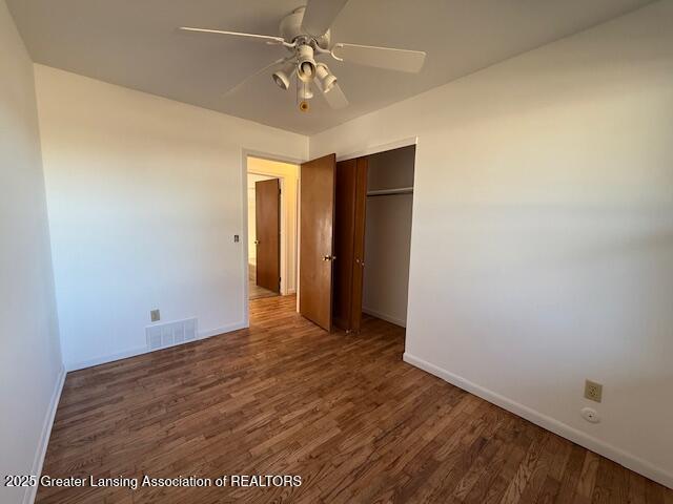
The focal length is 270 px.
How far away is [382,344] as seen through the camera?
297cm

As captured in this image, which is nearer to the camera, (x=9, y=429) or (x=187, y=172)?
(x=9, y=429)

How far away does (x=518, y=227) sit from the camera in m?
1.87

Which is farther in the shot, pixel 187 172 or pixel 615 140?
pixel 187 172

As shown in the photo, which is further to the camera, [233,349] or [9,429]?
[233,349]

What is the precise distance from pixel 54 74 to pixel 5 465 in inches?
101

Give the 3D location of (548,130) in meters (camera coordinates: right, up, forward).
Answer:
(1.33, 0.76, 1.71)

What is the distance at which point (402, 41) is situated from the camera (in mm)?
1671

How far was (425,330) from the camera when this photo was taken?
2.47 metres

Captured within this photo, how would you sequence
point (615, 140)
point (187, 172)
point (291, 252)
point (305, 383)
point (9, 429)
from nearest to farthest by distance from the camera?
point (9, 429) < point (615, 140) < point (305, 383) < point (187, 172) < point (291, 252)

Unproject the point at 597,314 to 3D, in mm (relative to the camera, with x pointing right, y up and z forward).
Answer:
(1528, -366, 1593)

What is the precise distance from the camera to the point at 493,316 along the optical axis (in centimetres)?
202

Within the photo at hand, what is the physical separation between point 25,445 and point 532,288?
2.92 metres

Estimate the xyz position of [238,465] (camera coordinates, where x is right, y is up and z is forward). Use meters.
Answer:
(-0.54, -1.18, 1.50)

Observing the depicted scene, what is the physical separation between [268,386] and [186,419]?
0.59 m

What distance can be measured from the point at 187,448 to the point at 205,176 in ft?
7.80

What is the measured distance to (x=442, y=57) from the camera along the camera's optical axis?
183cm

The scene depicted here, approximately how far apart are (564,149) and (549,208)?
36 cm

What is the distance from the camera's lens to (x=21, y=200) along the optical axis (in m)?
1.51

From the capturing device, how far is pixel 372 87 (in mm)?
2258

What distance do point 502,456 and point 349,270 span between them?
210cm

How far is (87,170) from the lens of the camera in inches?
89.3

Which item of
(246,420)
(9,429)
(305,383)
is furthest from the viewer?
(305,383)
